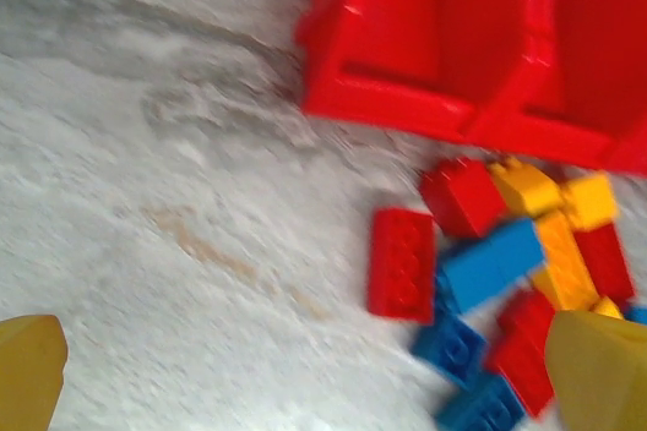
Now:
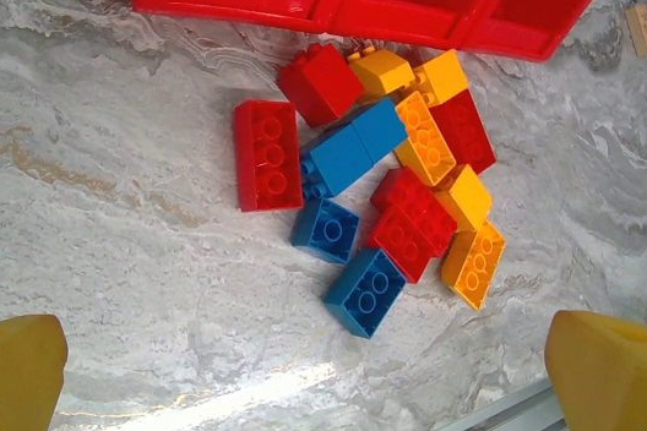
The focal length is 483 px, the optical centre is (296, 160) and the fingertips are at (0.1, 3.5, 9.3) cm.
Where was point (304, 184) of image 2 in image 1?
[434, 297]
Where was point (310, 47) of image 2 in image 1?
[457, 158]
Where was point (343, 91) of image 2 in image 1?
[485, 207]
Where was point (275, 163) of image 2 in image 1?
[408, 272]
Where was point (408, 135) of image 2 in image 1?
[545, 257]
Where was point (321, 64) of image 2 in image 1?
[467, 178]
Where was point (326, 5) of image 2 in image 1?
[482, 122]
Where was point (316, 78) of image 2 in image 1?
[461, 194]
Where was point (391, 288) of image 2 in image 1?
[510, 422]
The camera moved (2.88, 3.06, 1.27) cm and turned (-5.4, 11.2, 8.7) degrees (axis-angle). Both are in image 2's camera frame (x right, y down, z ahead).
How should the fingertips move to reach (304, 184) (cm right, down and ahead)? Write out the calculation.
Same point in image 1: (434, 297)
Lens distortion: small
Without the rotation = (434, 297) rotated by (5.4, -11.2, -8.7) degrees = (349, 231)
Parallax in y = 231 - 184 = 47 px
Pixels from centre = 231 - 160 = 71 px
Depth = (focal length * move down - pixels from centre * move ahead) / parallax = (483 * 3.06 - 71 * 1.27) / 47 = (1477.98 - 90.17) / 47 = 1387.81 / 47 = 29.5 cm
Right of the camera = (x - centre x) * depth / focal length = (304 - 296) * 29.5 / 483 = 0.5 cm
Down from the camera = (y - centre y) * depth / focal length = (184 - 160) * 29.5 / 483 = 1.5 cm
Offset = (right, down, depth) - fingertips = (0.5, 1.5, 29.5) - (0.1, 3.5, 9.3) = (0.4, -2.0, 20.2) cm
Between the fingers? no
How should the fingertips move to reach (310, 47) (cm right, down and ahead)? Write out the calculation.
Same point in image 1: (457, 158)
Lens distortion: small
Without the rotation = (457, 158) rotated by (5.4, -11.2, -8.7) degrees = (353, 97)
Parallax in y = 97 - 47 = 50 px
Pixels from centre = 97 - 160 = -63 px
Depth = (focal length * move down - pixels from centre * move ahead) / parallax = (483 * 3.06 - (-63) * 1.27) / 50 = (1477.98 - (-80.01)) / 50 = 1557.99 / 50 = 31.2 cm
Right of the camera = (x - centre x) * depth / focal length = (310 - 296) * 31.2 / 483 = 0.9 cm
Down from the camera = (y - centre y) * depth / focal length = (47 - 160) * 31.2 / 483 = -7.3 cm
Offset = (right, down, depth) - fingertips = (0.9, -7.3, 31.2) - (0.1, 3.5, 9.3) = (0.8, -10.8, 21.9) cm
Between the fingers? no
